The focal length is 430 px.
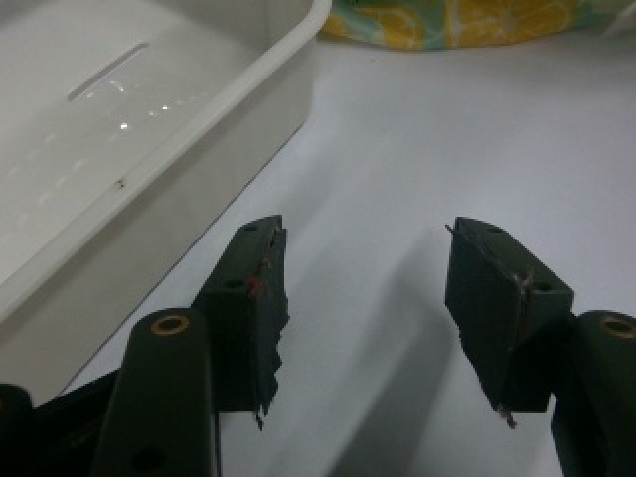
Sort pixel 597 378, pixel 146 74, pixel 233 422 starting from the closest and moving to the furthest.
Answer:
1. pixel 597 378
2. pixel 233 422
3. pixel 146 74

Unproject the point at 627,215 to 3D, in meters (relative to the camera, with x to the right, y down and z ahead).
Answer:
(0.094, -0.007, 0.128)

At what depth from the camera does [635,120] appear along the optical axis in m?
0.15

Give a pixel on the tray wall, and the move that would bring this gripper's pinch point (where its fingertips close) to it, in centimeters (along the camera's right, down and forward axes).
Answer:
(154, 187), offset (-4.7, -1.8, -2.2)

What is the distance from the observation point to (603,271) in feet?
0.39

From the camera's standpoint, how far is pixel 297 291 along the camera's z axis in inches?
4.56

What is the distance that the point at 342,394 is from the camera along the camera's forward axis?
4.08 inches

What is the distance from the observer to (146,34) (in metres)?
0.16

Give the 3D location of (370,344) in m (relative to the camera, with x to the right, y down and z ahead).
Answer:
(0.013, 0.027, 0.109)

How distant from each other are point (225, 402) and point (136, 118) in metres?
0.10

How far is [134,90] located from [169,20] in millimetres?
36

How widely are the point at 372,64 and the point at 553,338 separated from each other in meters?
0.12

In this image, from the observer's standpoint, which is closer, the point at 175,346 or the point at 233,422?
the point at 175,346

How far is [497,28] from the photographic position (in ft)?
0.50

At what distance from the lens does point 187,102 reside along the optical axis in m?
0.14

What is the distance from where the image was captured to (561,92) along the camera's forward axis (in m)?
0.15

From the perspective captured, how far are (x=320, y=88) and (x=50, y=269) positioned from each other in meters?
0.11

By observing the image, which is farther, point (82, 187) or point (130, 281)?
point (82, 187)
